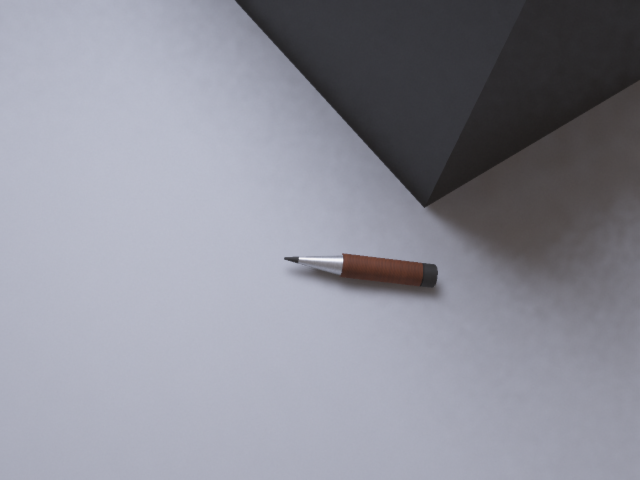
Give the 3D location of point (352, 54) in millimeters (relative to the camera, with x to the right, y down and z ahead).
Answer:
(23, -134, 448)

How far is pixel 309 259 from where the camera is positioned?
1.361 feet

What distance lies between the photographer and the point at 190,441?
1.169 feet

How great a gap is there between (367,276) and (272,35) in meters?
0.240

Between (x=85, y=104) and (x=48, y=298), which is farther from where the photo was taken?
(x=85, y=104)

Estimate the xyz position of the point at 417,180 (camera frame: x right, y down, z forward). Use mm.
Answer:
(71, -44, 455)

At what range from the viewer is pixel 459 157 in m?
0.426

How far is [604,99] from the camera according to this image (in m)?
0.547

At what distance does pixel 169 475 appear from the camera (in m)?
0.345

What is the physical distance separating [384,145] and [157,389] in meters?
0.238

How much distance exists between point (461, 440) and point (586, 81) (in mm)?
286

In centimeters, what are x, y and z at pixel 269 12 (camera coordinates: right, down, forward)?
(-4.2, -18.9, 51.6)

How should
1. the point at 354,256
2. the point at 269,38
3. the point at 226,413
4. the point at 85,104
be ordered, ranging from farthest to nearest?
the point at 269,38
the point at 85,104
the point at 354,256
the point at 226,413

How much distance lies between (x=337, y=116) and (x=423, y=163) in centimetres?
9.6

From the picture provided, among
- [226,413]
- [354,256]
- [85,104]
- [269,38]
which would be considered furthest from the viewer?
[269,38]

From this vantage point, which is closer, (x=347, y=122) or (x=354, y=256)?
(x=354, y=256)

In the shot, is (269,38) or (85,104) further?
(269,38)

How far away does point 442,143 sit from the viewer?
1.351ft

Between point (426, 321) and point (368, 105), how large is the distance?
0.165m

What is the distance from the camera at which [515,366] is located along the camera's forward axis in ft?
1.336

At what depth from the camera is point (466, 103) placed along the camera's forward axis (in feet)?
1.233

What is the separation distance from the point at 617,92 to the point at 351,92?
0.847 feet

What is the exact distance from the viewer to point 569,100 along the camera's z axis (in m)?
0.484
